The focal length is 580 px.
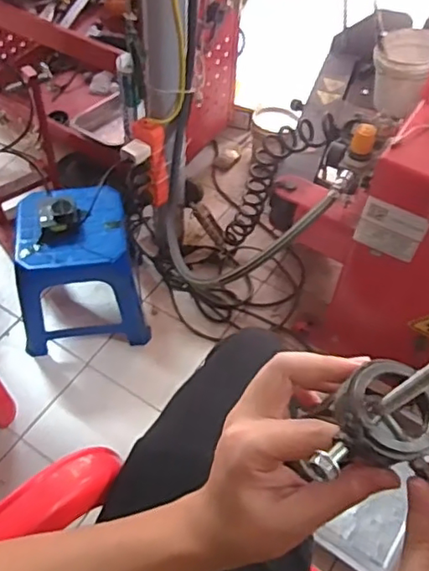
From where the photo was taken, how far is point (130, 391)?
3.962 feet

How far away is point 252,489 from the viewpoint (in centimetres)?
30.2

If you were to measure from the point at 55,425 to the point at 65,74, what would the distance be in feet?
3.65

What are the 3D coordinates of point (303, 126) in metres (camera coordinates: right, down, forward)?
(0.156, -0.284, 1.039)

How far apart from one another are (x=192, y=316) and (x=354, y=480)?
1.03m

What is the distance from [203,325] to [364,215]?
1.596 ft

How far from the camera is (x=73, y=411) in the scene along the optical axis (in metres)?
1.18

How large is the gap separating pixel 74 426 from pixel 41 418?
0.239 ft

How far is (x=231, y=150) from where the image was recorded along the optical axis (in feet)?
5.58

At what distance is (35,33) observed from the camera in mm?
1729

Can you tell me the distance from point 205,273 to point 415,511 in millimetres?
1109

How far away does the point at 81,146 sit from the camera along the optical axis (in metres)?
1.59

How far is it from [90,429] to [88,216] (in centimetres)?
42.7

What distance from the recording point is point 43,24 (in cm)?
172.4

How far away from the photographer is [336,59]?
51.78 inches

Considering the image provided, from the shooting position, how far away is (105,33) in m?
1.36

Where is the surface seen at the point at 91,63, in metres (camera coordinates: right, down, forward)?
(-0.383, -0.686, 1.750)

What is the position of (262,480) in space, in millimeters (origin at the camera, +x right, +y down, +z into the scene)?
(24, 100, 302)
